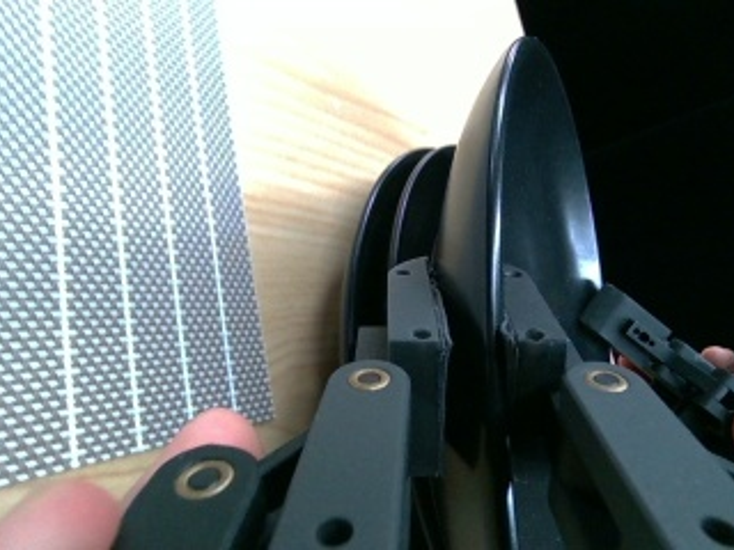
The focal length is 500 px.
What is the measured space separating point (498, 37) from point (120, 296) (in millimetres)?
452

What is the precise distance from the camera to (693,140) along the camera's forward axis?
109.3cm

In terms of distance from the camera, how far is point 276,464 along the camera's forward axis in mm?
66

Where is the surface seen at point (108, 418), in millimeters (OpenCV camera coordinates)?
(-54, 30, 109)

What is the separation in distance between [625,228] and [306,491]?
1.300 meters

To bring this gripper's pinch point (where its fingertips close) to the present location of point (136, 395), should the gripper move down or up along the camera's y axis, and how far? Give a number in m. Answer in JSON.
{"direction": "down", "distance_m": 0.019}

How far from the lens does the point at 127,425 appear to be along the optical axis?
112mm

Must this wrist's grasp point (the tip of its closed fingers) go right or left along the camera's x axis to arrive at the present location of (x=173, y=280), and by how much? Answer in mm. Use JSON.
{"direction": "left", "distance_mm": 68}

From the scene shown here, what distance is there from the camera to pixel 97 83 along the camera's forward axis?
0.417ft

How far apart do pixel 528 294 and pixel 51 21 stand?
4.92 inches

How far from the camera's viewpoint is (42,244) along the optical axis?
4.27 inches

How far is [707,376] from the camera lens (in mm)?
216

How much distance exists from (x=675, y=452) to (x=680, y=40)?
1406mm

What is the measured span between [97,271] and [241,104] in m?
0.077

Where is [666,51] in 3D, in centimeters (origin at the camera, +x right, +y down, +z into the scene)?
(72.2, -54.1, 113.3)

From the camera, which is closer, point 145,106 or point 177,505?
point 177,505

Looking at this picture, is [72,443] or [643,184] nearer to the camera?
[72,443]

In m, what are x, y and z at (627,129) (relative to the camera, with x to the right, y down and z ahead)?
(0.645, -0.362, 1.176)

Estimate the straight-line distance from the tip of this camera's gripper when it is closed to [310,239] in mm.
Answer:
77

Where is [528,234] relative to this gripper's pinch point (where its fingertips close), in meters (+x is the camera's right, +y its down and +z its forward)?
(0.049, -0.025, 0.095)

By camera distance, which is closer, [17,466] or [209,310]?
[17,466]

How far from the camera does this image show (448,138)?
30.0cm

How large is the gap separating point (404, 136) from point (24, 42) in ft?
0.553

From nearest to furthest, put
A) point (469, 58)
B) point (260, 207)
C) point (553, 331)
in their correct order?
point (553, 331), point (260, 207), point (469, 58)

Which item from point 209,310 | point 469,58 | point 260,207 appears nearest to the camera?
point 209,310

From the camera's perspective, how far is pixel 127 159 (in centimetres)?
12.8

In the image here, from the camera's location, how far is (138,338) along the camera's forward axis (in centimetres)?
11.9
